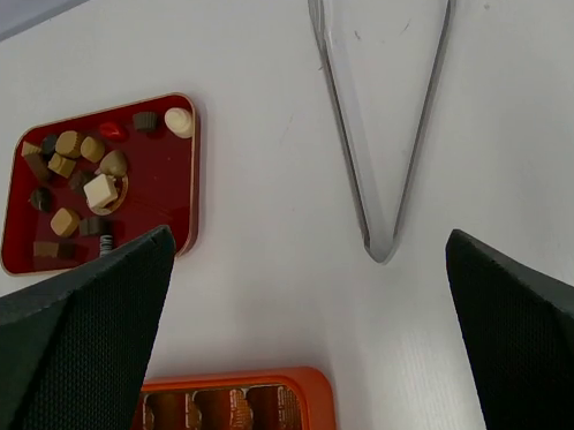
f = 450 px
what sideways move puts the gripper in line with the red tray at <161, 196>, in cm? 15.0 cm left
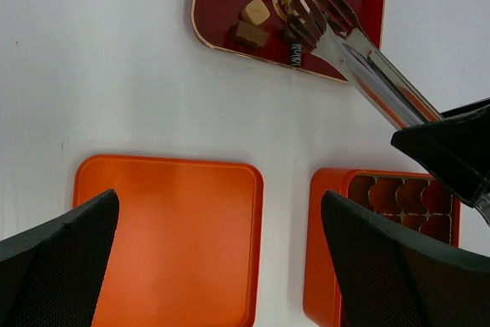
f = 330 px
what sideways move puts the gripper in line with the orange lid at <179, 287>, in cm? 4.3 cm left
